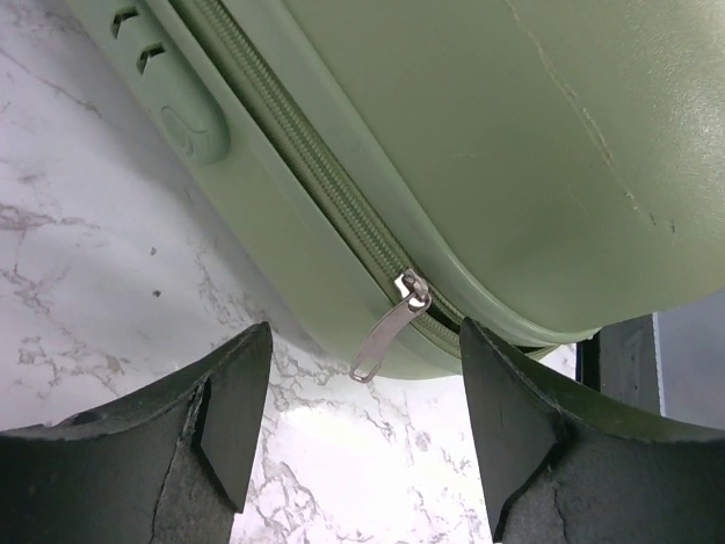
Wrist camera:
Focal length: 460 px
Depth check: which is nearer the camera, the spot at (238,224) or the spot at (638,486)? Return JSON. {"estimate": "spot at (638,486)"}
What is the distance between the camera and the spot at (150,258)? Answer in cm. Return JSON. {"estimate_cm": 23.6}
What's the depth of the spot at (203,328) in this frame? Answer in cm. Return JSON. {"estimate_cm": 24.0}
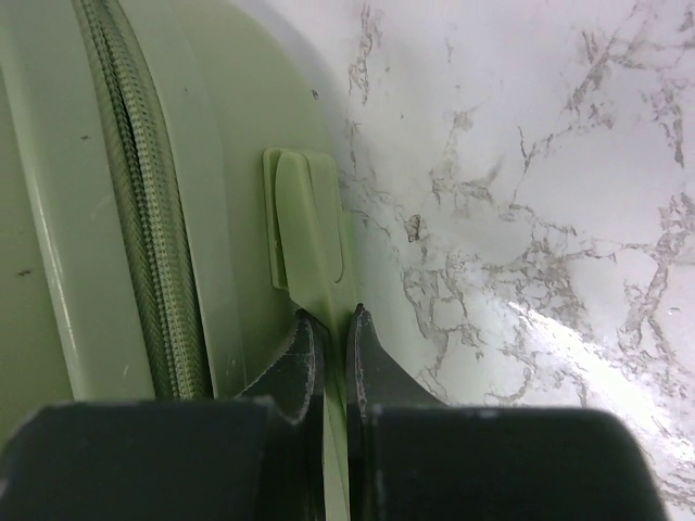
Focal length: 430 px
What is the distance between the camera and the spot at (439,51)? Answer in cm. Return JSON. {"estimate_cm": 17.0}
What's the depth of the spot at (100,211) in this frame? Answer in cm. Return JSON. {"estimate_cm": 9.1}
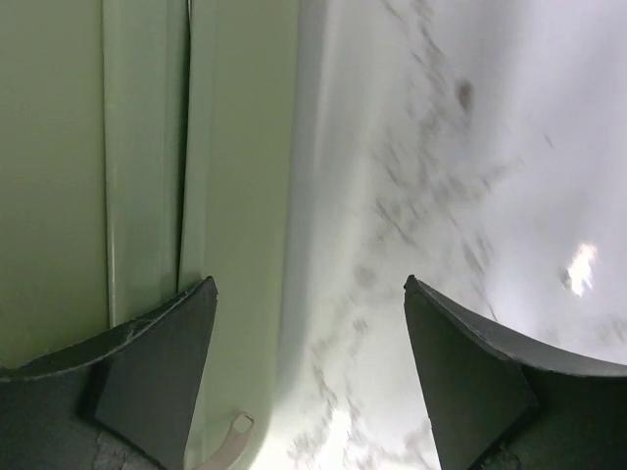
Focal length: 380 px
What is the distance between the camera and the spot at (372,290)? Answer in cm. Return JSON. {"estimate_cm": 22.0}
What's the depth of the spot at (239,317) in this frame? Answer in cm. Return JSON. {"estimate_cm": 17.0}
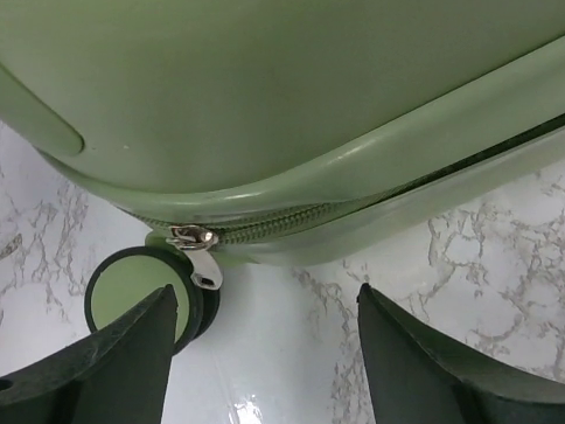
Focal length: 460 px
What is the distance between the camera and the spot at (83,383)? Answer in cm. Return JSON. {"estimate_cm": 7.5}
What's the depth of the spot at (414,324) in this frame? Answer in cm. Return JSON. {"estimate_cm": 10.9}
